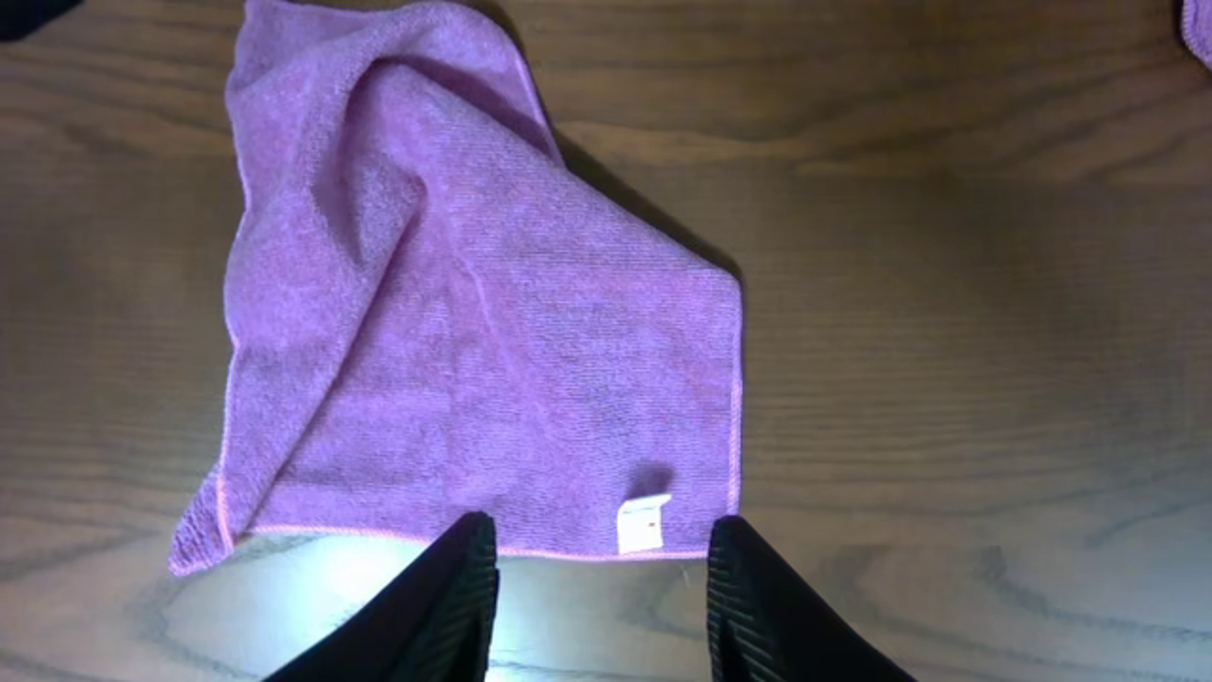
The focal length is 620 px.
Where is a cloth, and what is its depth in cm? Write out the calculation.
Location: (476, 323)
Opposite edges: (223, 287), (740, 293)
Size in pixels = √((740 − 223)² + (293 − 287)²) = 517 px
Actual size ≈ 22.9 cm
Depth = focal length × actual size ÷ size in pixels = 620 × 22.9 ÷ 517 = 27.5 cm
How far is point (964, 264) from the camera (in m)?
0.297
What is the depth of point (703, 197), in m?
0.294
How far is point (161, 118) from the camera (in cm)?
28.8
